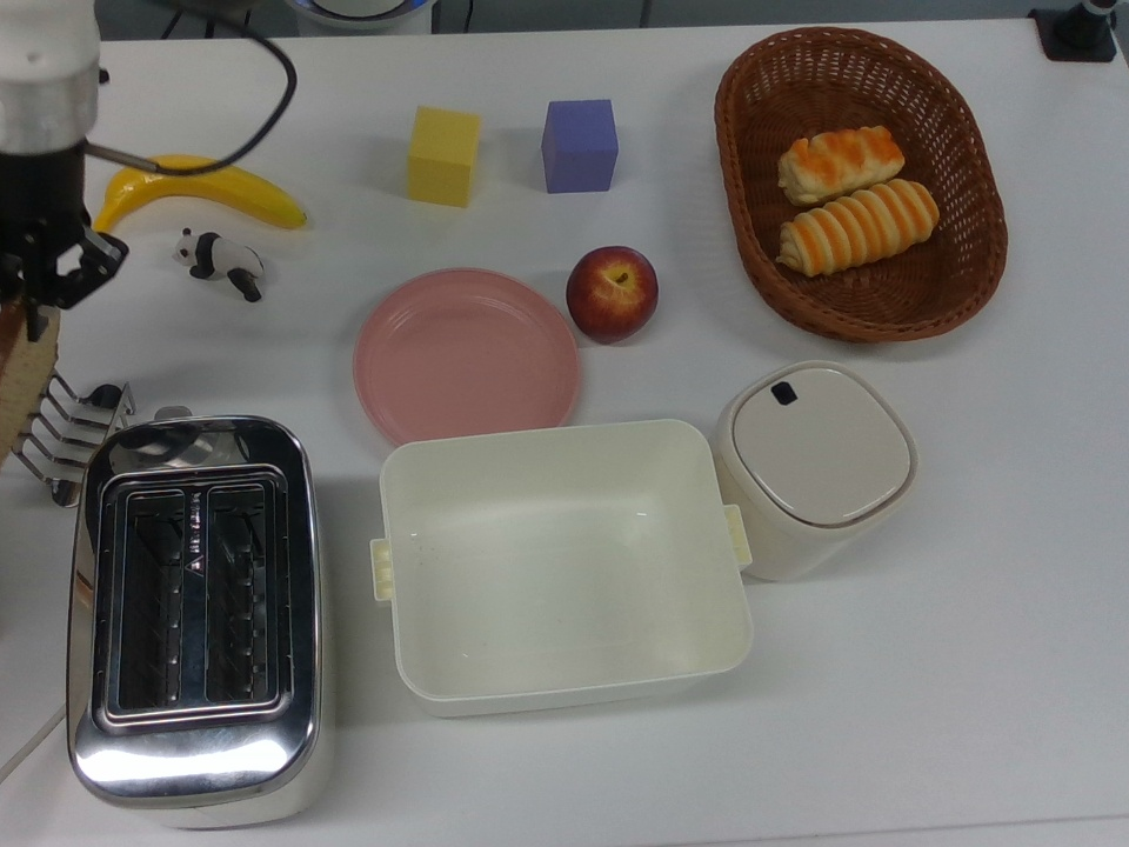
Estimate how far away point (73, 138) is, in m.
0.584
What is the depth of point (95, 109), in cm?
59.5
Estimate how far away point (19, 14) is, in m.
0.512
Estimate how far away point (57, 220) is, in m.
0.641
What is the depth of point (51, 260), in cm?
66.6
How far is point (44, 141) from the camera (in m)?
0.571
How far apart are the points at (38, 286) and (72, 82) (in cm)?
17.0
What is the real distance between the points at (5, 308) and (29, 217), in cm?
11.4
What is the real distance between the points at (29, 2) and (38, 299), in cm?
23.0
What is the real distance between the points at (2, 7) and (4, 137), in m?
0.074
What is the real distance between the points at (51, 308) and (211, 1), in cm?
23.7
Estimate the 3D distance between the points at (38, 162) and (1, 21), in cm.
9.0
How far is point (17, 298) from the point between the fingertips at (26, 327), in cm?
2.5
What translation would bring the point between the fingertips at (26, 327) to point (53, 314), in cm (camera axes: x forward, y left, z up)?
-1.1, -2.3, 0.8
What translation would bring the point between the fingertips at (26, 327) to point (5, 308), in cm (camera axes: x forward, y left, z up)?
-2.6, 0.4, 1.0
